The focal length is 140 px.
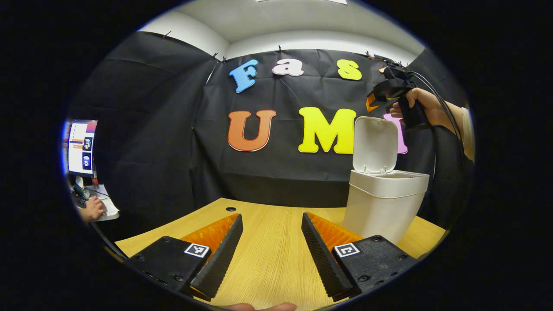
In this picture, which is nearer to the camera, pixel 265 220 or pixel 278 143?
pixel 265 220

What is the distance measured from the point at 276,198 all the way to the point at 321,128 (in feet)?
1.61

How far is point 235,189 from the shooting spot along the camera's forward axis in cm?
74.8

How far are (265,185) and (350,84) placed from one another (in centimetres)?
89.1

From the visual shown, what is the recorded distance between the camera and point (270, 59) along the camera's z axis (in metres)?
0.77

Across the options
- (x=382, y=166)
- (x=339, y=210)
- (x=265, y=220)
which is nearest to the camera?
(x=382, y=166)

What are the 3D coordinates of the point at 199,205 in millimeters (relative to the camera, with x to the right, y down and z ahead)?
(-488, 345, 761)

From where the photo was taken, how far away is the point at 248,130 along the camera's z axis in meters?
0.76

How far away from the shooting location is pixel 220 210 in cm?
54.8

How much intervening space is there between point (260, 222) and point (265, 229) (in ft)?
0.18

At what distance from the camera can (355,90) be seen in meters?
0.66

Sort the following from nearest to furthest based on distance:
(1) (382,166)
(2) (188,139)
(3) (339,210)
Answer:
(1) (382,166)
(3) (339,210)
(2) (188,139)

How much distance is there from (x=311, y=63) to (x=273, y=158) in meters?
0.81

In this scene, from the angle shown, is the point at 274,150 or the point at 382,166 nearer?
the point at 382,166

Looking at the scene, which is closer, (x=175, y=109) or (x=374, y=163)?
(x=374, y=163)

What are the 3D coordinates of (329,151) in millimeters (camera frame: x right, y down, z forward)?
(290, -44, 681)

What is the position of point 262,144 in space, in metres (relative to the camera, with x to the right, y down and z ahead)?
(-0.065, -0.095, 0.751)

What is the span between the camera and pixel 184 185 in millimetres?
701

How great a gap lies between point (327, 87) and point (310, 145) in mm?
448

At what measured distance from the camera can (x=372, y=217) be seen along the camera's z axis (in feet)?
0.67

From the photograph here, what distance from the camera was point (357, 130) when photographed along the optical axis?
1.111ft

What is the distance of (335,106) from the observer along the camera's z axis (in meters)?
0.69

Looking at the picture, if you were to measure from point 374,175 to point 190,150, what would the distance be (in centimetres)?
92.7
